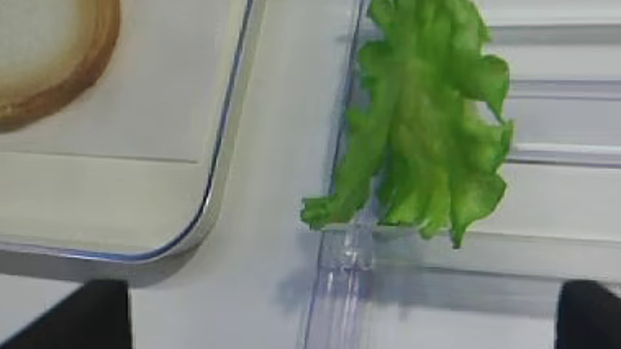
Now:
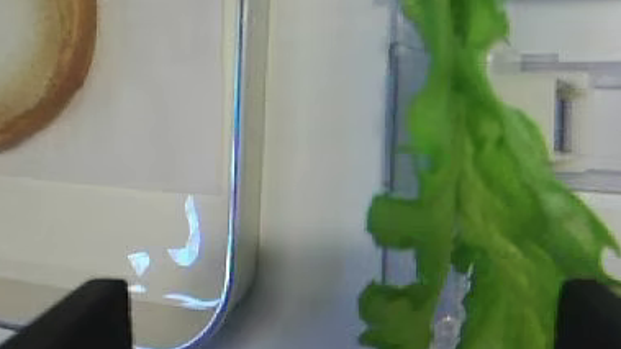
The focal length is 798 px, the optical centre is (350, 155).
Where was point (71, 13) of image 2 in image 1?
[104, 25]
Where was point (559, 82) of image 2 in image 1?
hidden
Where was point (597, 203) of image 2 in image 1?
hidden
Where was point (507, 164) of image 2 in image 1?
[444, 24]
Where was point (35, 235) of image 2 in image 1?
[19, 198]
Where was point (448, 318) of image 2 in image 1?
[366, 248]
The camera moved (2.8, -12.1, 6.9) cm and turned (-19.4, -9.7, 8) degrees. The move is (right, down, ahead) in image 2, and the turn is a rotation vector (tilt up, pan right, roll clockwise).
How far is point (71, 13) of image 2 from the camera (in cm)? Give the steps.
In image 1: (104, 25)
Lens distortion: small
With the camera's turn undone = (104, 25) rotated by (19.4, 9.7, -8) degrees = (191, -237)
Shift in y = -237 - 13 = -250 px
Pixels from centre = -237 - 155 = -392 px
Depth = (focal length * move down - pixels from centre * move ahead) / shift = (798 * (-12.1) - (-392) * 6.9) / (-250) = (-9655.8 - (-2704.8)) / (-250) = -6951 / (-250) = 27.8 cm
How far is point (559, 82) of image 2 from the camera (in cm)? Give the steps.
In image 1: hidden, so can't triangulate
Depth by eye ≈ 18.4 cm
